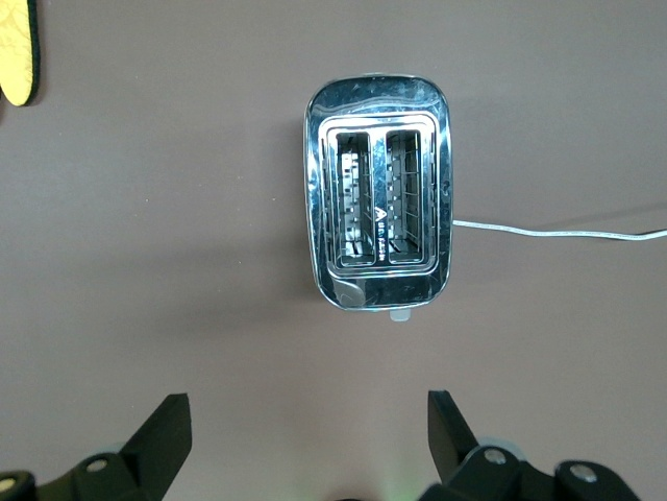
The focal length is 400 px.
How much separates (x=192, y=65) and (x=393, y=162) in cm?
32.6

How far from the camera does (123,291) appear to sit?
0.623 meters

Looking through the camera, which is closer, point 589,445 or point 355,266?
point 355,266

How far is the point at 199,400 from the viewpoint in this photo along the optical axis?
0.658 metres

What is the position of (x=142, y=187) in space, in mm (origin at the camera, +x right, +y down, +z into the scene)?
(-288, -96, 596)

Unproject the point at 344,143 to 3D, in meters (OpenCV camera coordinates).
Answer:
(0.009, -0.117, 0.435)

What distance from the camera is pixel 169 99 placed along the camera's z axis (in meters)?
0.576

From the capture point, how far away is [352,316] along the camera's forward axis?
636 millimetres

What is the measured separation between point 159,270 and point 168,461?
0.533 meters

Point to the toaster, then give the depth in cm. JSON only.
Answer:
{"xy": [377, 190], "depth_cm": 42.4}

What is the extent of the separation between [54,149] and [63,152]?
0.041 ft

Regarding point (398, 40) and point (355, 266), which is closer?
point (355, 266)

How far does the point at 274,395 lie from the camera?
659 mm

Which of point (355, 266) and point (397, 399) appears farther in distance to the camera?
point (397, 399)

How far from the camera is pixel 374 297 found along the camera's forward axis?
445 mm

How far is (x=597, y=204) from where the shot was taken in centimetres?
60.8

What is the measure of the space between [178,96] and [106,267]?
0.280 metres

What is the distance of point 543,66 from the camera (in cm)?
57.4
